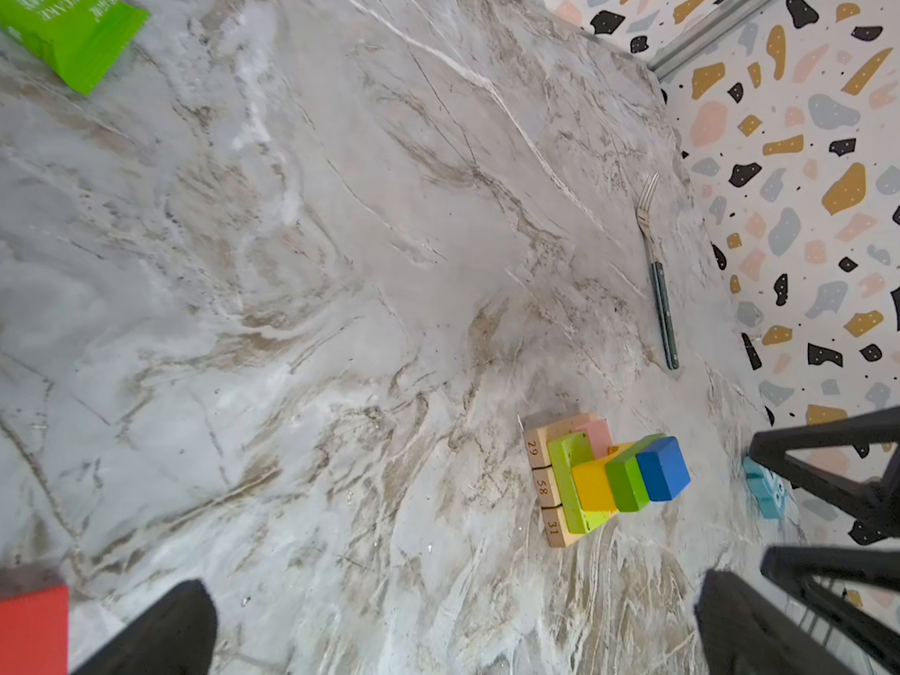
Q: What lateral offset separates the blue cube @ (662, 468) from the gripper's fingertips?
A: Right: 5.1 inches.
Q: Exercise: find the lateral displacement from the fingertips to the red cube @ (3, 653).
A: Left: 5.8 inches.
Q: Up or down, in the image from the gripper's camera, to point the fingers at the red cube @ (3, 653)?
A: Down.
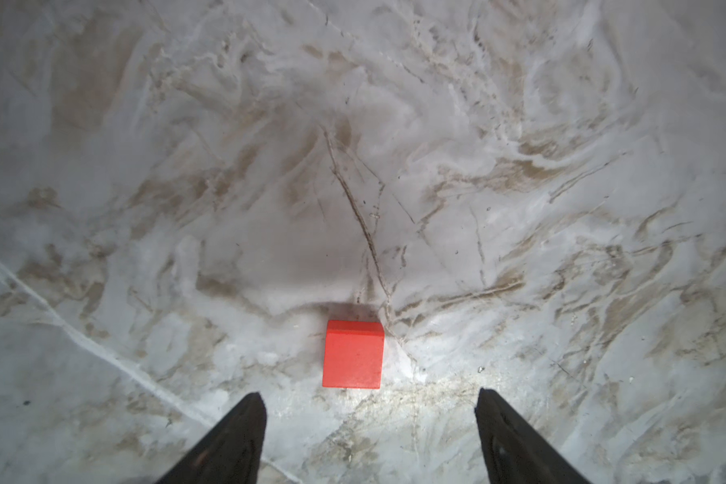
Q: What lateral offset separates the red cube from the gripper's fingertips?
A: Left: 0.3 inches.
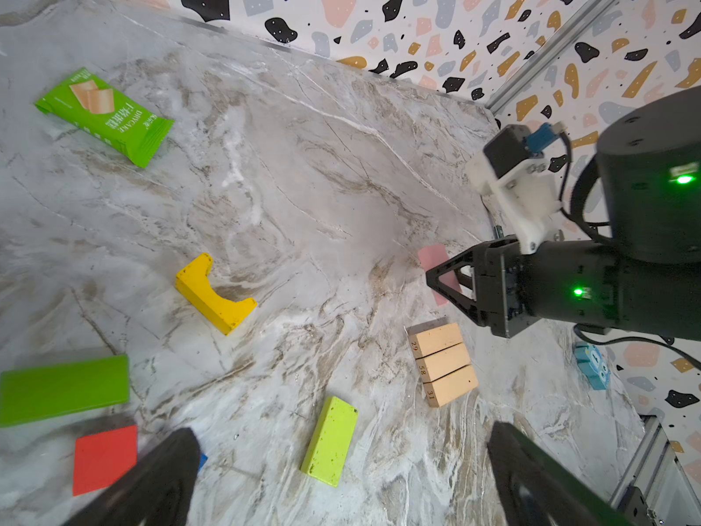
Q: What lateral offset separates the yellow arch @ (210, 297) from the gripper's fingertips?
A: Left: 4.0 inches.
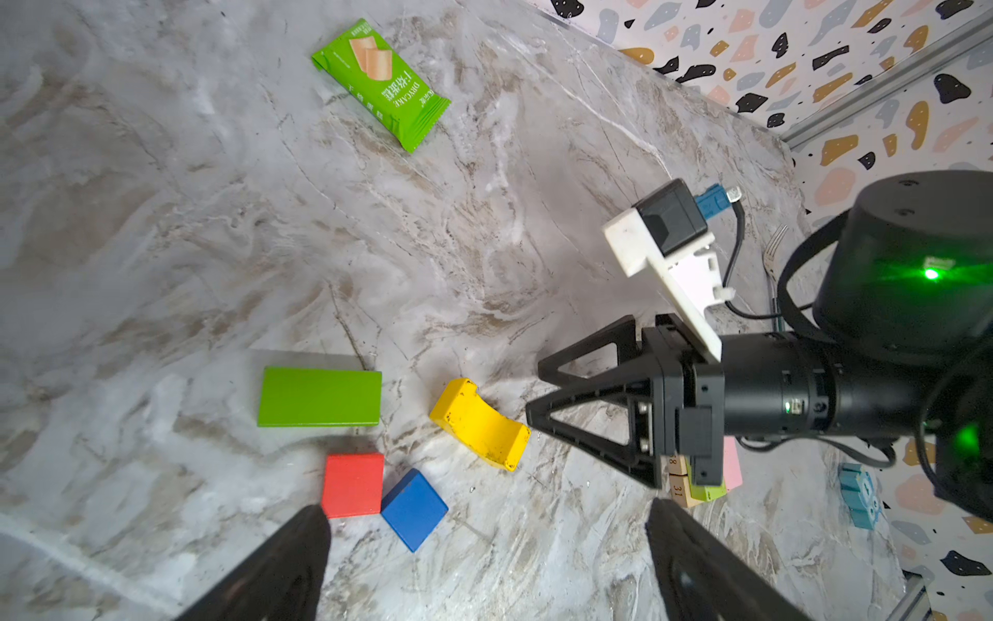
Q: What lateral offset separates the loose blocks from the gripper's fingertips?
A: Left: 2.9 inches.
